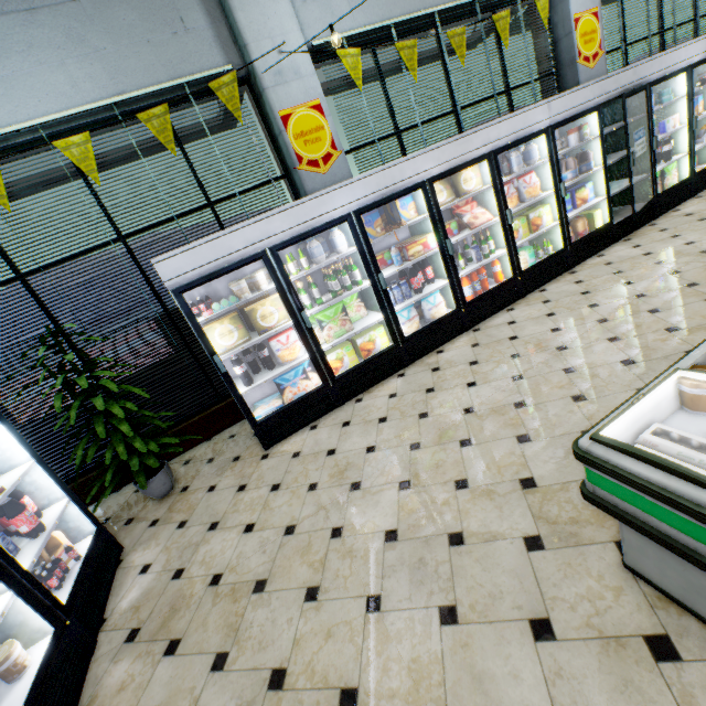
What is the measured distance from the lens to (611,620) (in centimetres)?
159

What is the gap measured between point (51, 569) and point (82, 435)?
2109 mm

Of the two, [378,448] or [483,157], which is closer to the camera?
[378,448]

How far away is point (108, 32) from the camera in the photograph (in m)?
3.66

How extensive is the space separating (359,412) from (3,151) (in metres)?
4.57

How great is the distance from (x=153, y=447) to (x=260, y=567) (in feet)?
6.09

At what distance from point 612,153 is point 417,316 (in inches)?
184

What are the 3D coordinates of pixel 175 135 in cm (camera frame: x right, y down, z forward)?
(-207, -255, 413)

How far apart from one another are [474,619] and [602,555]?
74 centimetres

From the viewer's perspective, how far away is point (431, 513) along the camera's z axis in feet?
8.05

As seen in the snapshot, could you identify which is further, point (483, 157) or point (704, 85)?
point (704, 85)

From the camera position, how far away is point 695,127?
5.72 meters

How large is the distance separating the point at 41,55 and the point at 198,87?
1.43 m

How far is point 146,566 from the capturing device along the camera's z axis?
3.09 metres

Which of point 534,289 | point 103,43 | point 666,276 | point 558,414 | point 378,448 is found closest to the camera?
point 558,414

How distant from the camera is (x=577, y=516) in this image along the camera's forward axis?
81.0 inches

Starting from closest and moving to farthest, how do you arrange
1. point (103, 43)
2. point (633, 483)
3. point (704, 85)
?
1. point (633, 483)
2. point (103, 43)
3. point (704, 85)

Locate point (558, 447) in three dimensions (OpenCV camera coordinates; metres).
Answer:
(1.48, 0.68, 2.54)

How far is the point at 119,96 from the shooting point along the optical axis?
3.69 meters

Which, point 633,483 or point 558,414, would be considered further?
point 558,414

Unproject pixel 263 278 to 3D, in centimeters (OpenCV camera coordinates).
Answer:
(-96, -80, 378)

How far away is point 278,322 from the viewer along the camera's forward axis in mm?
3943

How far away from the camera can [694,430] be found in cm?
159
